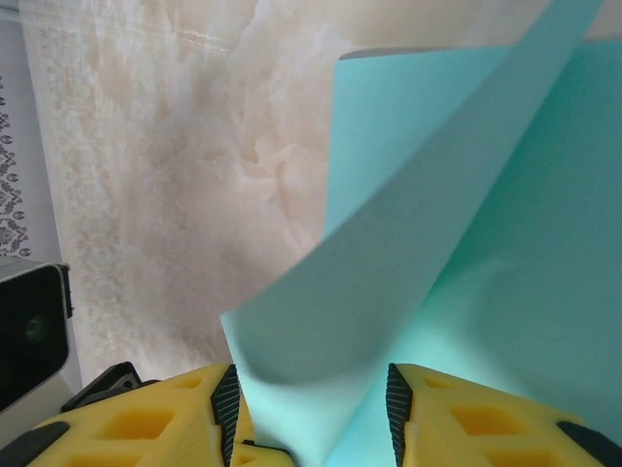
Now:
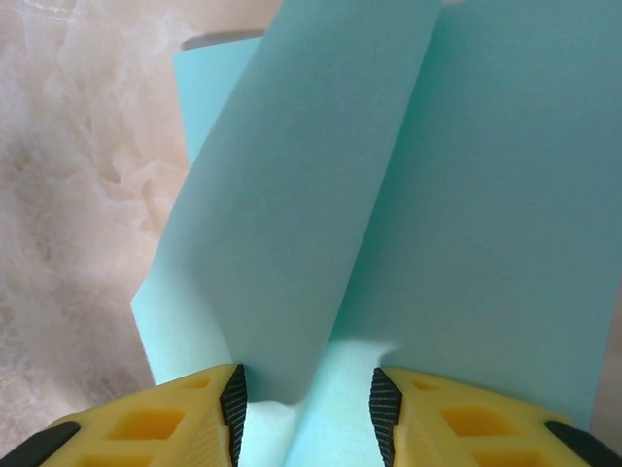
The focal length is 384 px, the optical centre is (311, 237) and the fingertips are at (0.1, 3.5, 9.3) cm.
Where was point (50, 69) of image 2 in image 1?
[218, 72]
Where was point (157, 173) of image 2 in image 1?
[292, 155]
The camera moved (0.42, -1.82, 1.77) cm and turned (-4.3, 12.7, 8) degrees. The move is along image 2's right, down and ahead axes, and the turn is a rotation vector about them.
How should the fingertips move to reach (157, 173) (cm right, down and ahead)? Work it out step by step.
In image 1: (292, 155)
Lens distortion: small
Corrected for the turn = (292, 155) rotated by (4.3, -12.7, -8) degrees = (189, 130)
Disparity in y = 130 - 173 = -43 px
Pixels from centre = 130 - 237 = -107 px
Depth = (focal length × move down - pixels from centre × move ahead) / disparity = (384 × (-1.82) - (-107) × 1.77) / (-43) = (-698.88 - (-189.39)) / (-43) = -509.49 / (-43) = 11.8 cm
Right of the camera = (x - centre x) × depth / focal length = (157 - 311) × 11.8 / 384 = -4.7 cm
Down from the camera = (y - centre y) × depth / focal length = (173 - 237) × 11.8 / 384 = -2.0 cm
Offset = (right, down, depth) - fingertips = (-4.7, -2.0, 11.8) - (0.1, 3.5, 9.3) = (-4.8, -5.5, 2.5) cm
Between the fingers? no
